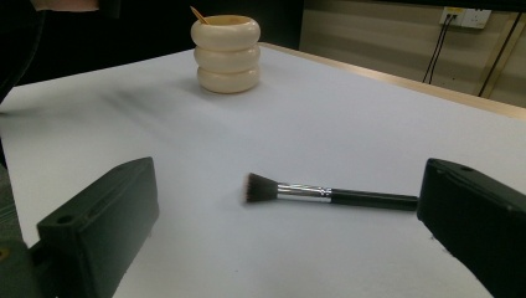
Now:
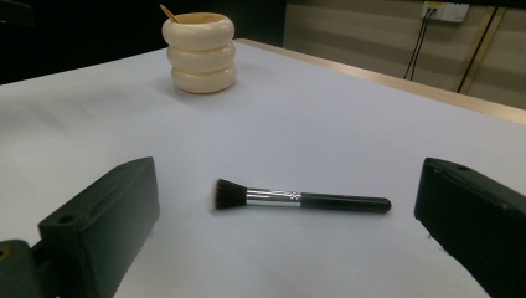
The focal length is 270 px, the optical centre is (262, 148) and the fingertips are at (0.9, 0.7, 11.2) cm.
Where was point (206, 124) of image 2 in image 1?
[232, 122]
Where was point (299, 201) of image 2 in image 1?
[329, 197]
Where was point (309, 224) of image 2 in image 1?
[338, 219]
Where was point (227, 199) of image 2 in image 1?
[258, 193]
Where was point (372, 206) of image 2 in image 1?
[402, 204]
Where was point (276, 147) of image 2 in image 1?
[302, 145]
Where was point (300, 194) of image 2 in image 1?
[331, 190]
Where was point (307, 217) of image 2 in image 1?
[337, 213]
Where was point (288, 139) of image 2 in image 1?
[314, 138]
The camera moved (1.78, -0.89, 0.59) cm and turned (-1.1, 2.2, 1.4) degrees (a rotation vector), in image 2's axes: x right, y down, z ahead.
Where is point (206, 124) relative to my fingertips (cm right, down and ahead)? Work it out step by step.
In image 1: (232, 122)
Lens distortion: small
Without the rotation = (232, 122) rotated by (1.1, -2.2, -1.4) degrees = (221, 117)
Shift in x = 221 - 206 = 15 px
Pixels from centre = 221 - 262 = -41 px
Depth = (focal length × move right - pixels from centre × move ahead) / shift = (270 × 1.78 - (-41) × 0.59) / 15 = (480.6 - (-24.19)) / 15 = 504.79 / 15 = 33.7 cm
Right of the camera = (x - centre x) × depth / focal length = (206 - 262) × 33.7 / 270 = -7.0 cm
Down from the camera = (y - centre y) × depth / focal length = (124 - 148) × 33.7 / 270 = -3.0 cm
Offset = (right, down, depth) - fingertips = (-7.0, -3.0, 33.7) - (0.9, 0.7, 11.2) = (-7.9, -3.7, 22.5) cm
Is that point where the fingertips would close? no
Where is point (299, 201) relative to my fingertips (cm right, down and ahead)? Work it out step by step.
In image 1: (329, 197)
Lens distortion: small
Without the rotation = (329, 197) rotated by (1.1, -2.2, -1.4) degrees = (319, 190)
Shift in x = 319 - 299 = 20 px
Pixels from centre = 319 - 262 = 57 px
Depth = (focal length × move right - pixels from centre × move ahead) / shift = (270 × 1.78 - 57 × 0.59) / 20 = (480.6 - 33.63) / 20 = 446.97 / 20 = 22.3 cm
Right of the camera = (x - centre x) × depth / focal length = (299 - 262) × 22.3 / 270 = 3.1 cm
Down from the camera = (y - centre y) × depth / focal length = (201 - 148) × 22.3 / 270 = 4.4 cm
Offset = (right, down, depth) - fingertips = (3.1, 4.4, 22.3) - (0.9, 0.7, 11.2) = (2.2, 3.7, 11.1) cm
Is that point where the fingertips would close? no
